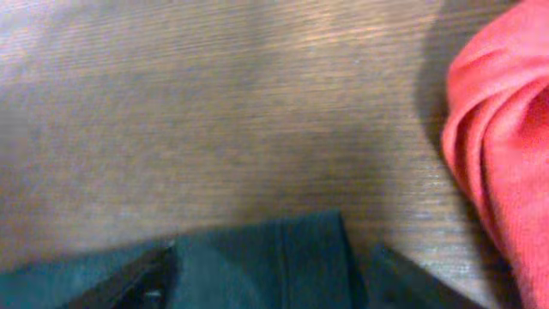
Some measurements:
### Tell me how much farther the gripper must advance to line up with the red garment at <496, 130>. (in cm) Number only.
1.2

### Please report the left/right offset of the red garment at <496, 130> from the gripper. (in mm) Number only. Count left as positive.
-71

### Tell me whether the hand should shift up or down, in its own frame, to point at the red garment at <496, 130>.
up

